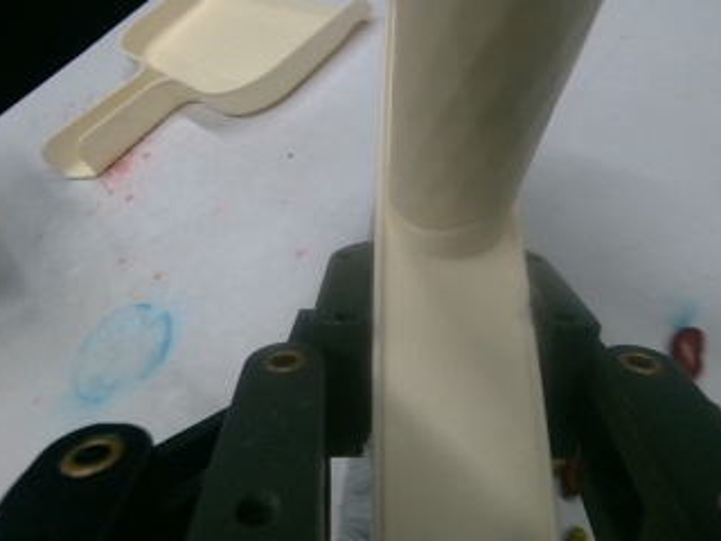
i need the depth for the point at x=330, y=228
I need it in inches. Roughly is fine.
About 8 in.
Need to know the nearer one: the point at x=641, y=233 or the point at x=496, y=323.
The point at x=496, y=323.
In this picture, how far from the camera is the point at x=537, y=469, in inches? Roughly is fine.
About 3 in.
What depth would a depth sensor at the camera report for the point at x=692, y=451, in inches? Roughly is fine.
About 2 in.
